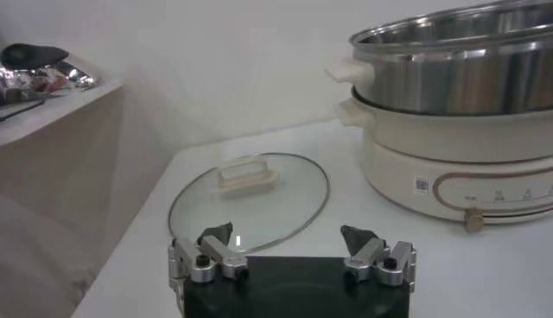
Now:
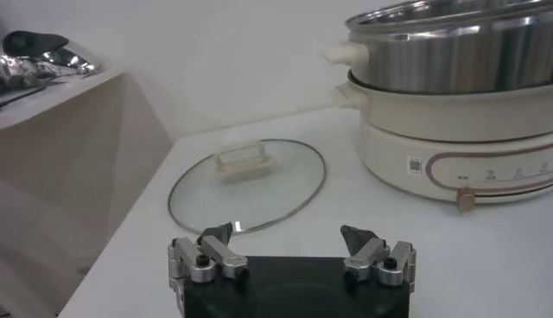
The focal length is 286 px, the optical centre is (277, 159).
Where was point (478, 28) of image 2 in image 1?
[483, 51]
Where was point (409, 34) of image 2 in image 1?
[414, 56]
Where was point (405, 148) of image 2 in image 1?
[411, 167]
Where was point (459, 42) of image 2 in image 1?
[464, 65]
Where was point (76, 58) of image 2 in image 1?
[75, 71]
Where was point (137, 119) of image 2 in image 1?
[136, 131]
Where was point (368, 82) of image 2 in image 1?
[373, 100]
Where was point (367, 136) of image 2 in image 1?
[372, 154]
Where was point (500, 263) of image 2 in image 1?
[512, 287]
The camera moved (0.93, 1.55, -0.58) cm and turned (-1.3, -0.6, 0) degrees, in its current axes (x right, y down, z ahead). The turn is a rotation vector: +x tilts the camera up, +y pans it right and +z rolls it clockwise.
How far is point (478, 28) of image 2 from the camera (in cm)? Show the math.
Match in image 1: (483, 51)
Lens distortion: small
With the camera's turn undone = (483, 51) rotated by (1.3, 0.6, 0) degrees = (489, 43)
Shift in y = 43 - 28 = 15 px
Pixels from centre = 43 - 159 = -116 px
Depth = (focal length · move down - pixels from centre · move ahead) / shift = (286 · 1.55 - (-116) · (-0.58)) / 15 = (443.3 - 67.28) / 15 = 376.02 / 15 = 25.1 cm
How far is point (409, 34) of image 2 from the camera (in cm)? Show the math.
Match in image 1: (414, 56)
Lens distortion: small
With the camera's turn undone = (414, 56) rotated by (1.3, 0.6, 0) degrees = (419, 48)
Shift in y = 48 - 34 = 14 px
Pixels from centre = 48 - 159 = -111 px
Depth = (focal length · move down - pixels from centre · move ahead) / shift = (286 · 1.55 - (-111) · (-0.58)) / 14 = (443.3 - 64.38) / 14 = 378.92 / 14 = 27.1 cm
